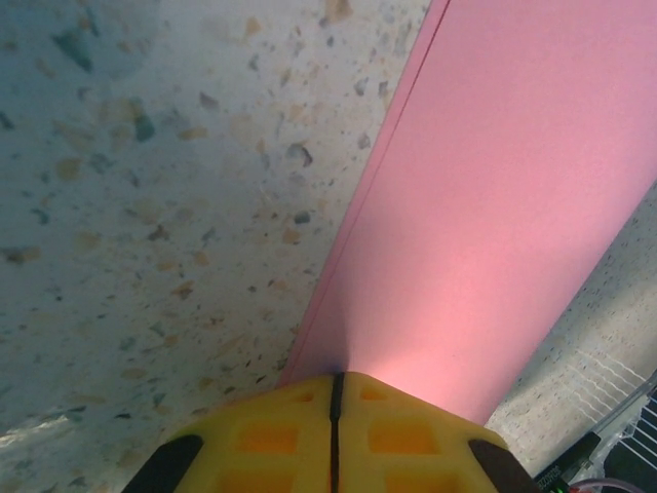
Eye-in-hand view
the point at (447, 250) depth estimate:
0.090 meters.
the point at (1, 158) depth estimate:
0.039 meters.
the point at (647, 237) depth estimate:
0.178 meters.
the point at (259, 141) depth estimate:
0.053 meters.
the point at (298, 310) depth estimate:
0.074 meters.
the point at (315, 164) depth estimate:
0.060 meters.
